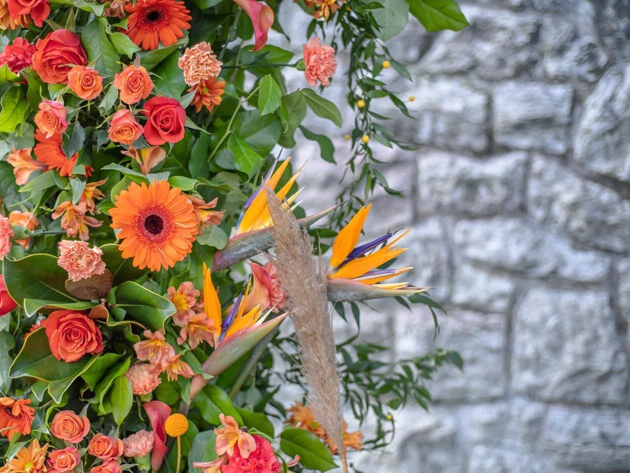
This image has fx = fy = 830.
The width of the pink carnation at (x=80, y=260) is 5 centimetres.
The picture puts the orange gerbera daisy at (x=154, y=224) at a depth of 89 centimetres.
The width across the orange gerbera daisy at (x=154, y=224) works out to 10 centimetres.
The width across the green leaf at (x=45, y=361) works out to 6 centimetres.
